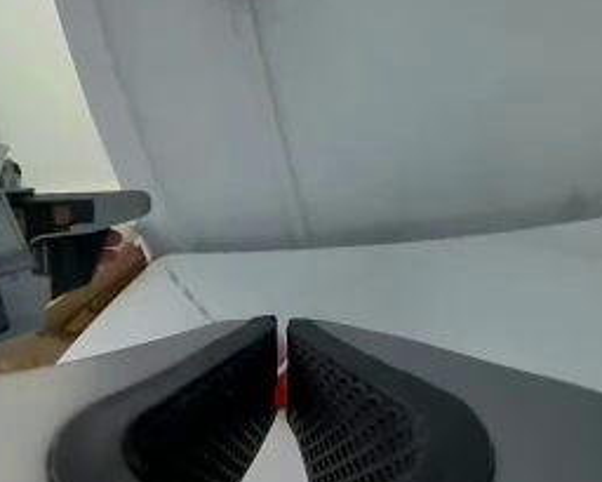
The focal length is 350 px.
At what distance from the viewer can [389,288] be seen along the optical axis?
51.3 cm

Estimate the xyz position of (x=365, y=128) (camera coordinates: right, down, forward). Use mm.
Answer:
(114, -192, 591)

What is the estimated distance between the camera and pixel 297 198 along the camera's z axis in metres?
0.689

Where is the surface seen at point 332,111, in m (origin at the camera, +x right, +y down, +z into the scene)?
(0.056, -0.219, 0.581)

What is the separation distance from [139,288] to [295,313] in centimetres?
31.5

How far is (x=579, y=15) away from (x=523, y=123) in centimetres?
21.3

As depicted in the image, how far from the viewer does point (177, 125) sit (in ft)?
2.056

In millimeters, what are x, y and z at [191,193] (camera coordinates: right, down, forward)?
(-225, -92, 712)

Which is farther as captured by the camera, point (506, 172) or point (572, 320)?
point (506, 172)

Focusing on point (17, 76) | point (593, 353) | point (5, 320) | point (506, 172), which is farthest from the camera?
point (17, 76)

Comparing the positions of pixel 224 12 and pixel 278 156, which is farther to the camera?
pixel 278 156

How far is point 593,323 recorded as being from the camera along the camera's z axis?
366 mm

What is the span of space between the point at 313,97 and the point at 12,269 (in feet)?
1.638

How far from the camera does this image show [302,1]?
0.476 m

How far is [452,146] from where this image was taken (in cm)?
59.2

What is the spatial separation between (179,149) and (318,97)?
0.291m

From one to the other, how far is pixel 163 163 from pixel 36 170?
0.794 metres

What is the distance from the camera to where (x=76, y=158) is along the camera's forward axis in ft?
3.356

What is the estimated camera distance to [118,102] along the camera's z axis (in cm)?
59.5

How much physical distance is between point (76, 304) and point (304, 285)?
42.8cm

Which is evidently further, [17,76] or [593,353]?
[17,76]

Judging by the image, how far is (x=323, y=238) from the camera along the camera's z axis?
2.419 ft

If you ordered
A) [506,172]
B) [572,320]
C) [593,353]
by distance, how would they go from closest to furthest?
1. [593,353]
2. [572,320]
3. [506,172]
